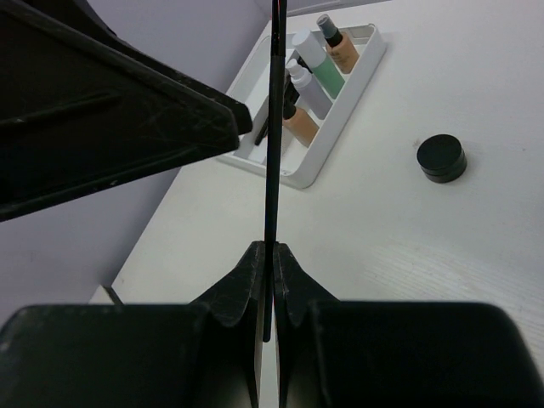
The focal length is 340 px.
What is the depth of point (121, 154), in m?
0.097
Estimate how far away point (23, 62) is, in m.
0.088
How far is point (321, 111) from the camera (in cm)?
50.7
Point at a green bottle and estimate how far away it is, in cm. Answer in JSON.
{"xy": [307, 44], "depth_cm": 44.6}
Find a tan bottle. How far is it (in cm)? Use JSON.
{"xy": [297, 121], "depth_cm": 46.3}
